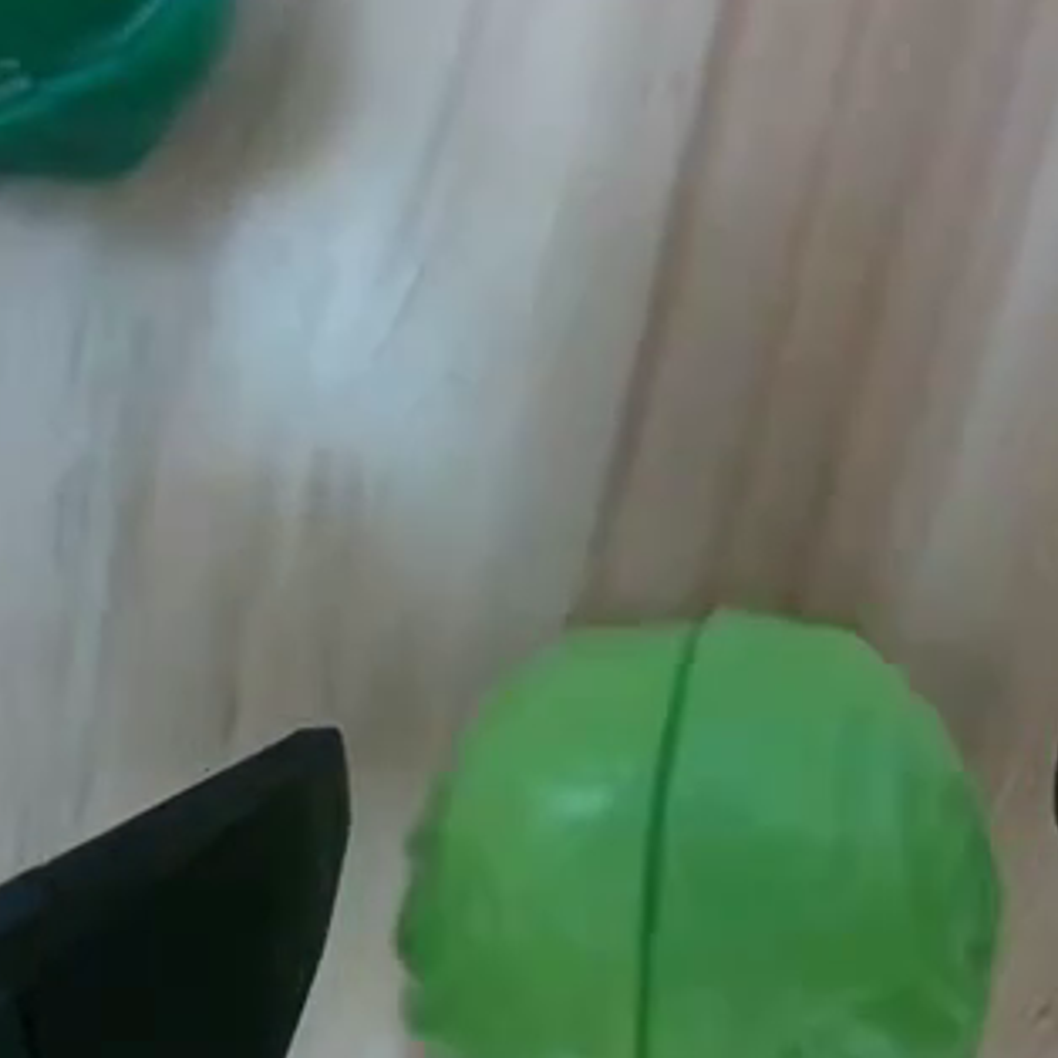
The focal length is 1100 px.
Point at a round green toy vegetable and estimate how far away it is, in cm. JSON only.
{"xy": [702, 918], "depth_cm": 8.4}
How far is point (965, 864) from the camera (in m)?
0.091
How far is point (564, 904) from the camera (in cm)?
8.5
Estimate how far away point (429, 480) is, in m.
0.110
